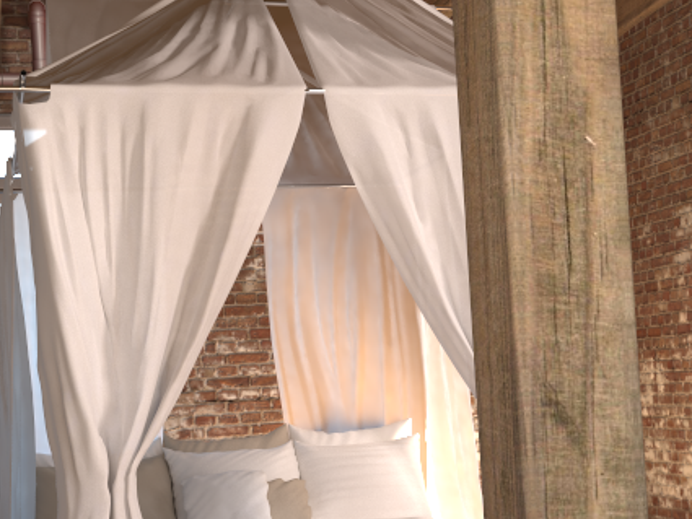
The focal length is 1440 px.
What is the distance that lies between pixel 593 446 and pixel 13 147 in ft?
10.5

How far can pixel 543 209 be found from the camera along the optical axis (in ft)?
10.0

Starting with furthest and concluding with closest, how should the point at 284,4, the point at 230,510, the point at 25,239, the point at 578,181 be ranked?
the point at 25,239, the point at 230,510, the point at 284,4, the point at 578,181

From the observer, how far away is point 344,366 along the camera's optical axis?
22.8 feet

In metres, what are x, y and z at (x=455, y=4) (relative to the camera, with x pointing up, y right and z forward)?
(0.58, 0.25, 3.33)

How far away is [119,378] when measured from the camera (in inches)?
180

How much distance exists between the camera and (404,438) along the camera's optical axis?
685 cm

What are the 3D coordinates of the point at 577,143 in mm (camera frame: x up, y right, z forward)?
(251, 498, 3091)

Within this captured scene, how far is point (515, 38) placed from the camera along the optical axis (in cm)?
308

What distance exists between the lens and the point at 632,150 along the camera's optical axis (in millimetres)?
8486

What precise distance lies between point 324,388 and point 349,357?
0.64 ft

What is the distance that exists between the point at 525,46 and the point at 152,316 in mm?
1846

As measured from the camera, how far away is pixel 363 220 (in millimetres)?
7048

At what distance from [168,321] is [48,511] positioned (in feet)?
6.80

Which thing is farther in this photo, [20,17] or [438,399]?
[20,17]

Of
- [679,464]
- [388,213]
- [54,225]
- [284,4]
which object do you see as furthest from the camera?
[679,464]

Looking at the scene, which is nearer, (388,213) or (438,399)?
(388,213)

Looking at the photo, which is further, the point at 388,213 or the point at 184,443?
the point at 184,443

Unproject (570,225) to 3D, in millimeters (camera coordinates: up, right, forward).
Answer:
(75, 482, 3068)

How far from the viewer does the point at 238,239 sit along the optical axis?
4625 millimetres

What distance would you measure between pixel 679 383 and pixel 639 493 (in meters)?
5.07

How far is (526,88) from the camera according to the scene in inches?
121

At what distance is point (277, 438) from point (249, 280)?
157 cm
